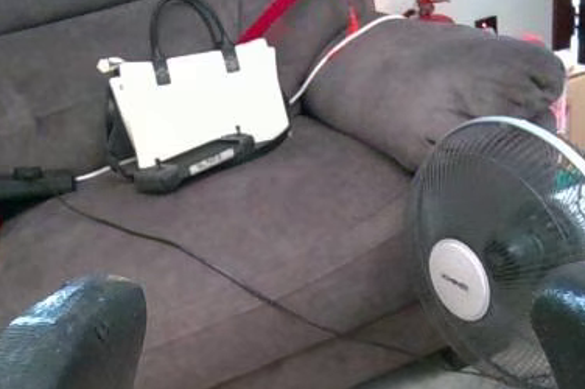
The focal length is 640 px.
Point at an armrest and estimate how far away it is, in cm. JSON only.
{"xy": [408, 81], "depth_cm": 98.5}
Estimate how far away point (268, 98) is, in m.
1.149
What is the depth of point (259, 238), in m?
0.913
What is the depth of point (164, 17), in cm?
122.2
